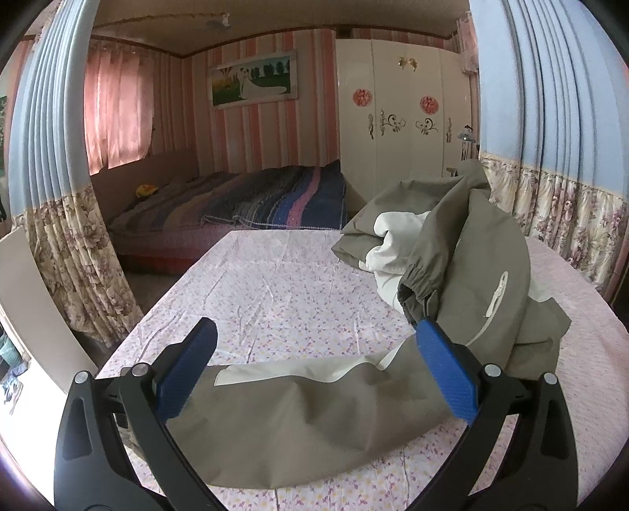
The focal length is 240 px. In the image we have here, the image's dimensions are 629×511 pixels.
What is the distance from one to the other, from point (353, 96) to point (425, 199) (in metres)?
2.48

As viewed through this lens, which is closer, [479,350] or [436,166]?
[479,350]

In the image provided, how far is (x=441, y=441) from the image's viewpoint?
0.504 ft

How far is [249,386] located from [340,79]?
284.2cm

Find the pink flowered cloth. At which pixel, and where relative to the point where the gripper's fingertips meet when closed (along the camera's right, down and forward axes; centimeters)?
[275,283], offset (-7.4, 2.6, 32.4)

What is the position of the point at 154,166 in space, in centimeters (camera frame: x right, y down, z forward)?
(-201.6, -107.0, 242.2)

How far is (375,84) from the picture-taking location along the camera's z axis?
7.039ft

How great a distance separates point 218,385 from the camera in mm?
207

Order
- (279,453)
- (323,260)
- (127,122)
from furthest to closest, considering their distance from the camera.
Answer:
1. (127,122)
2. (323,260)
3. (279,453)

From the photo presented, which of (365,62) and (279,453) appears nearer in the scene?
(279,453)

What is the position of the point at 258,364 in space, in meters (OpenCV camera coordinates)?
(-0.061, 0.122, 0.237)

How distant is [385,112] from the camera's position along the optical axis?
2278mm

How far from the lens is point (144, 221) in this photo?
1.65 metres

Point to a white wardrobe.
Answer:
(401, 110)

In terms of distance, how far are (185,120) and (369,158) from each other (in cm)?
283.8

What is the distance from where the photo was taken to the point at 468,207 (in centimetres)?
31.5

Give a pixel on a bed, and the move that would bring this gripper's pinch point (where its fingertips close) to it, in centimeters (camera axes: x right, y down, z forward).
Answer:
(244, 201), offset (-51.7, -40.3, 157.3)

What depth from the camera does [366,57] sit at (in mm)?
2007

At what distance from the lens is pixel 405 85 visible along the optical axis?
210.5 cm

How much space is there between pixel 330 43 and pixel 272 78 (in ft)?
3.11
